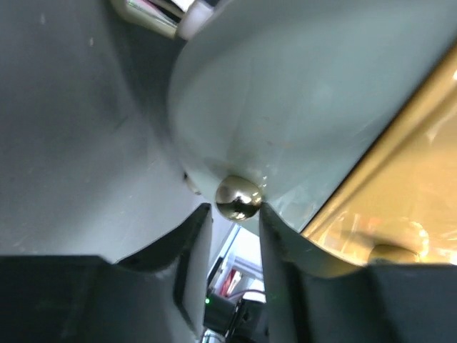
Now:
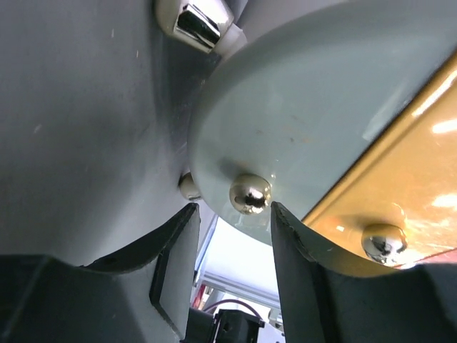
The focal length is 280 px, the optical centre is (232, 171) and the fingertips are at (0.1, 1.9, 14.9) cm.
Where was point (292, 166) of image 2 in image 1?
[279, 171]
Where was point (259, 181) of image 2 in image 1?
[246, 185]
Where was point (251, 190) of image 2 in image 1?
[237, 195]
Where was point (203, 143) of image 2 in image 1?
[183, 141]
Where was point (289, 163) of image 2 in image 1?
[275, 167]
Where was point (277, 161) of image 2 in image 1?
[262, 164]
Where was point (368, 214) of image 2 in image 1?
[375, 234]
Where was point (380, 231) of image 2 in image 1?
[390, 253]
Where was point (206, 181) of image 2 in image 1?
[199, 180]
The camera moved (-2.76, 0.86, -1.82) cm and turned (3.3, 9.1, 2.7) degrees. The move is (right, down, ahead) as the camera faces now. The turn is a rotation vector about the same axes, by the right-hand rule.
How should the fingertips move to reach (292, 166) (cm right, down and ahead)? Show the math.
In image 1: (279, 171)
Lens distortion: small
Without the rotation = (279, 171) rotated by (-3.3, -9.1, -2.7) degrees = (234, 186)
Disparity in x = 234 - 292 = -58 px
Pixels from centre = 234 - 232 = 2 px
Depth = (focal length · move right - pixels from centre · move ahead) / disparity = (280 · (-2.76) - 2 · (-1.82)) / (-58) = (-772.8 - (-3.64)) / (-58) = -769.16 / (-58) = 13.3 cm
Right of the camera = (x - centre x) · depth / focal length = (292 - 232) · 13.3 / 280 = 2.9 cm
Down from the camera = (y - centre y) · depth / focal length = (166 - 171) · 13.3 / 280 = -0.2 cm
From the fingertips = (right, down, depth) - fingertips = (2.9, -0.2, 13.3) - (0.1, 1.9, 14.9) = (2.8, -2.1, -1.6) cm
Between the fingers? no
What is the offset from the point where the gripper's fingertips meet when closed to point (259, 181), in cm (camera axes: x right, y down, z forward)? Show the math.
In image 1: (246, 185)
Lens distortion: small
Without the rotation = (246, 185) rotated by (-3.3, -9.1, -2.7) degrees = (202, 202)
Disparity in x = 202 - 259 = -57 px
Pixels from centre = 202 - 232 = -30 px
Depth = (focal length · move right - pixels from centre · move ahead) / disparity = (280 · (-2.76) - (-30) · (-1.82)) / (-57) = (-772.8 - 54.6) / (-57) = -827.4 / (-57) = 14.5 cm
Right of the camera = (x - centre x) · depth / focal length = (259 - 232) · 14.5 / 280 = 1.4 cm
Down from the camera = (y - centre y) · depth / focal length = (181 - 171) · 14.5 / 280 = 0.5 cm
From the fingertips = (right, down, depth) - fingertips = (1.4, 0.5, 14.5) - (0.1, 1.9, 14.9) = (1.3, -1.4, -0.4) cm
Between the fingers? maybe
